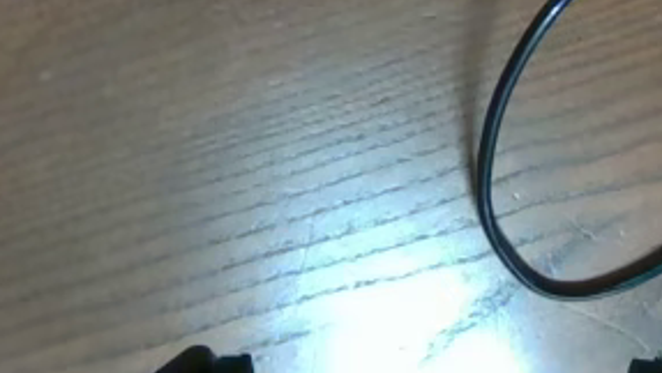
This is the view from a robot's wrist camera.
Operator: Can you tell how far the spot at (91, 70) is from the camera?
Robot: 20.9 cm.
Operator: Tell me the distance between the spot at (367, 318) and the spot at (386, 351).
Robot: 1.3 cm.
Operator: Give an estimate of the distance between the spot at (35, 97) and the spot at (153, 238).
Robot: 4.9 cm.
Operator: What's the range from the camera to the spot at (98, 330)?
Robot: 23.1 cm.
